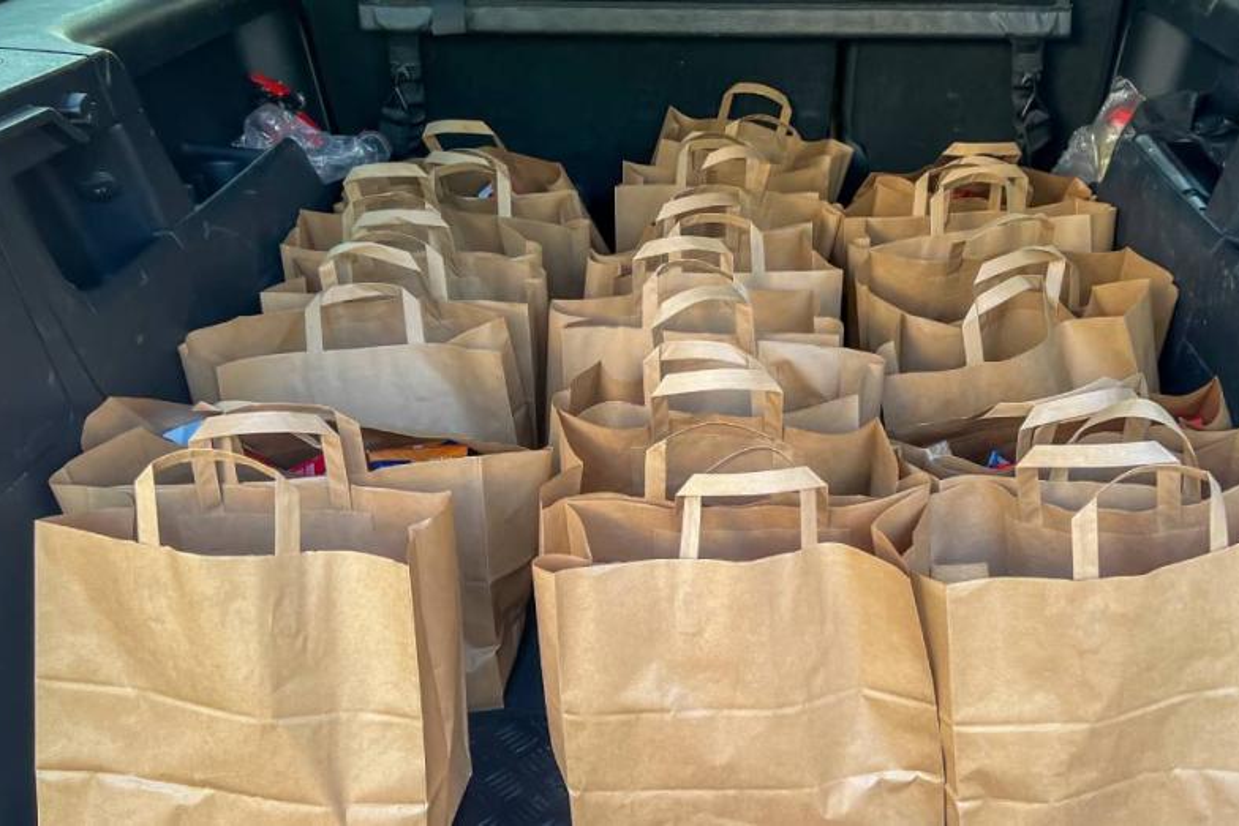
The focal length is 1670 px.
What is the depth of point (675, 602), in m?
1.131
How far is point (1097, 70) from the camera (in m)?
1.981
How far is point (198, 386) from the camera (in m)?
1.437
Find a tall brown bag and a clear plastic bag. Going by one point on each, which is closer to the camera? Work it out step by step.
Tall brown bag: pixel (468, 485), depth ≈ 128.4 cm
Clear plastic bag: pixel (313, 141), depth ≈ 191.4 cm
Depths: 128.4 < 191.4
Closer: tall brown bag
